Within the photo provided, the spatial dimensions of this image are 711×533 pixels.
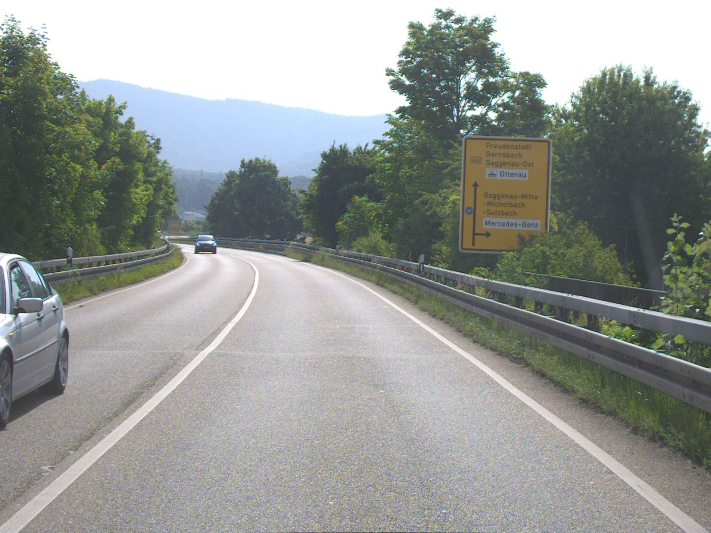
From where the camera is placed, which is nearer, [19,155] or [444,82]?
[19,155]

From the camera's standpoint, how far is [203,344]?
72.5 ft

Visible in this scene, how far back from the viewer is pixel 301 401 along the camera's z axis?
48.1ft

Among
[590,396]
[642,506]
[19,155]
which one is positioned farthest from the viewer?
[19,155]

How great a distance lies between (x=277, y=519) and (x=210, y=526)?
42cm

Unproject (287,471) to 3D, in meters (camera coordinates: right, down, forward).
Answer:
(-0.46, 1.36, 10.20)

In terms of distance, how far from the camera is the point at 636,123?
68.1 m

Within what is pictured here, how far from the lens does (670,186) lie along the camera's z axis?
221ft

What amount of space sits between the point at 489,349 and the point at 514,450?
433 inches

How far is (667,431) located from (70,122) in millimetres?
30535

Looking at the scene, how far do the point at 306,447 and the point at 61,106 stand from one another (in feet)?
91.4

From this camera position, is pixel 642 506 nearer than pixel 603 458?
Yes

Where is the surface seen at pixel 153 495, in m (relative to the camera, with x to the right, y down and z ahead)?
(-1.22, 1.37, 9.23)

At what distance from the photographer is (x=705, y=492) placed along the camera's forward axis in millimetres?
9442

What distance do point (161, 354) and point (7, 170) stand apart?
16736mm

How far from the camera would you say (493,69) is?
57408 mm

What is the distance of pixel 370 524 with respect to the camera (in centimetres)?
823

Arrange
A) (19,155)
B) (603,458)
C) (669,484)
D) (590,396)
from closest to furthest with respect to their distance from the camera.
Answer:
(669,484) → (603,458) → (590,396) → (19,155)

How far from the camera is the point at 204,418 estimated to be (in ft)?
42.9

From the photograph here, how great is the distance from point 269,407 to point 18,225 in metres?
24.3

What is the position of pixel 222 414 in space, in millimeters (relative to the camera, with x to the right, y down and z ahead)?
(-1179, 1305, 13570)

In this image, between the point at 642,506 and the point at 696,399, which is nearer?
the point at 642,506

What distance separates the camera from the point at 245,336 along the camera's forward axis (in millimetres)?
24415
